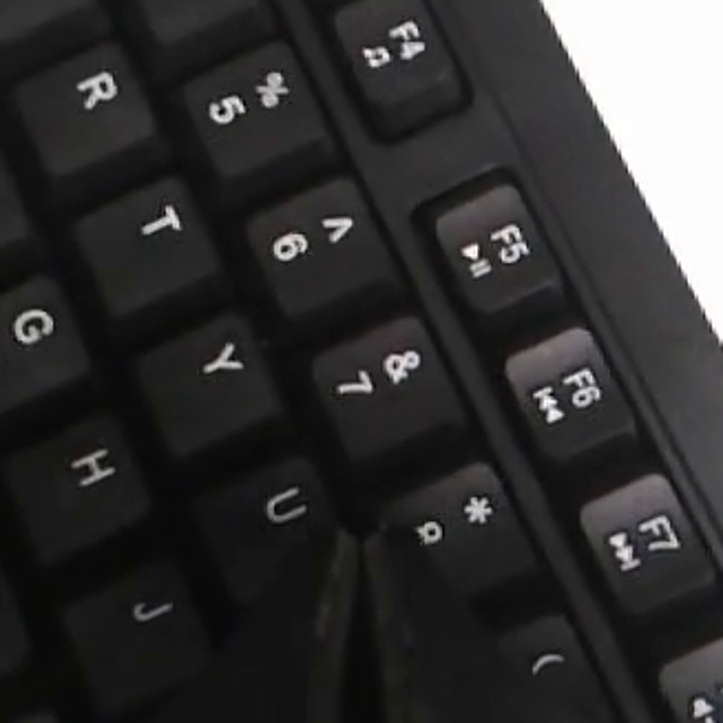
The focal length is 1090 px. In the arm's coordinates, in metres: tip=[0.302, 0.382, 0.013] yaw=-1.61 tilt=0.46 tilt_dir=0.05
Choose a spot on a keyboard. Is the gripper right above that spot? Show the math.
Keyboard: pixel (18, 204)
Going straight down, the gripper lands at: (359, 659)
Gap right in the image ~ -0.043 m
Gap up in the image ~ 0.053 m
Image right, in the arm's axes = (cos(yaw), sin(yaw)) = (cos(-1.61), sin(-1.61)) = (-0.039, -0.999)
Image up, in the arm's axes = (-sin(yaw), cos(yaw)) = (0.999, -0.039)
Move = gap right * image right + gap up * image up = -0.043 * (-0.039, -0.999) + 0.053 * (0.999, -0.039) = (0.055, 0.041) m
Goal = tip + move = (0.302, 0.382) + (0.055, 0.041) = (0.357, 0.423) m
Distance to move = sqrt(0.055**2 + 0.041**2) = 0.069 m
Lined up (within 0.02 m)? 0.069 >= 0.02, so no
